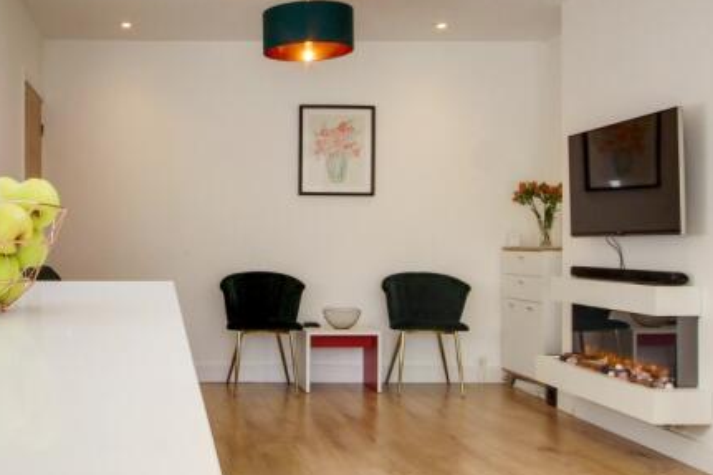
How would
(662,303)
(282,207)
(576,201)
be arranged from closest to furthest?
(662,303) → (576,201) → (282,207)

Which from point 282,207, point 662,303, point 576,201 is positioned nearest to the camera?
point 662,303

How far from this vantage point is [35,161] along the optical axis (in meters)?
4.77

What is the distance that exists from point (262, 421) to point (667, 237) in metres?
2.25

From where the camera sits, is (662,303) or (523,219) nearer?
(662,303)

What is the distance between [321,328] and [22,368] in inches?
192

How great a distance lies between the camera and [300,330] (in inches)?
209

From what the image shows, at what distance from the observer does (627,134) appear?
428 cm

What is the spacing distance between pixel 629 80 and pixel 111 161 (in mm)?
3258

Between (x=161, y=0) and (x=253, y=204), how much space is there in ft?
5.55

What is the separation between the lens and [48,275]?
400 centimetres

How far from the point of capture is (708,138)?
13.0ft

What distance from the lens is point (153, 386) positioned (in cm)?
55

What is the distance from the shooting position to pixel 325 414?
4.69 m

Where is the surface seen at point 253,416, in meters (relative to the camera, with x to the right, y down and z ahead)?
(-0.62, 1.04, 4.54)

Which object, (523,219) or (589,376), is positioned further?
(523,219)

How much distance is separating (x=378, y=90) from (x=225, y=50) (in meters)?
1.15

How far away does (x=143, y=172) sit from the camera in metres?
5.46

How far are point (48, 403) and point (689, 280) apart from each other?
155 inches

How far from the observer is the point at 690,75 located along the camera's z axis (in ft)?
13.3

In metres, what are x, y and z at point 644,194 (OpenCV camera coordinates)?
(1.30, -0.21, 4.17)

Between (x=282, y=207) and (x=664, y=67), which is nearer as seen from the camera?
(x=664, y=67)

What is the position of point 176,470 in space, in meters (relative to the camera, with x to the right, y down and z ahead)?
(-0.08, 0.11, 0.35)
